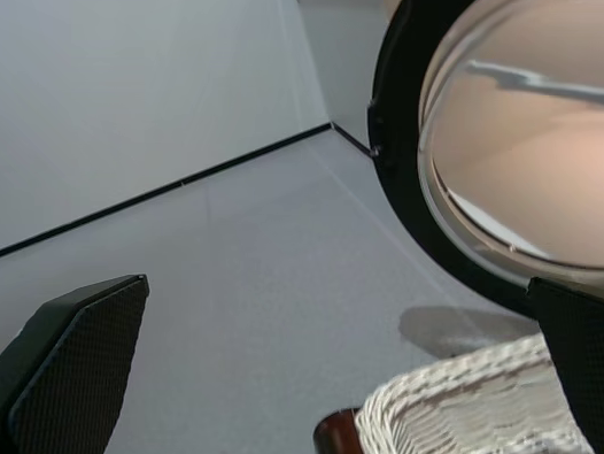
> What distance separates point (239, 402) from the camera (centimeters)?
Approximately 78.0 cm.
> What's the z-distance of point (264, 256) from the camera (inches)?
It's about 45.3 in away.
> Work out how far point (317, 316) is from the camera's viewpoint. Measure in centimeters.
Approximately 91.0 cm.
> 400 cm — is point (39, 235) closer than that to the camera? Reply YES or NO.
YES
